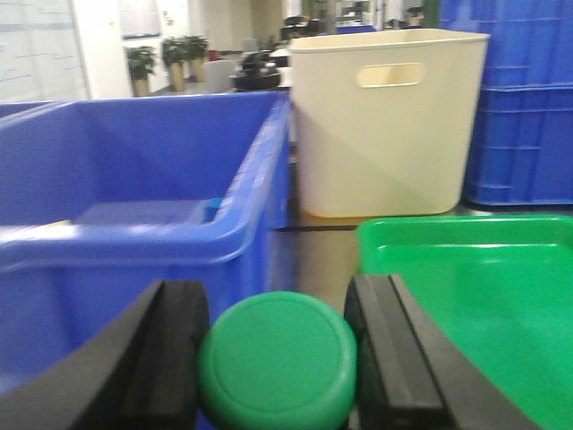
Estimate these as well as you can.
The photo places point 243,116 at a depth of 0.651 meters.
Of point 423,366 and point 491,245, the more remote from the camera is point 491,245.
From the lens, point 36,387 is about 0.069 meters away.
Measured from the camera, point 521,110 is 0.567 meters away.
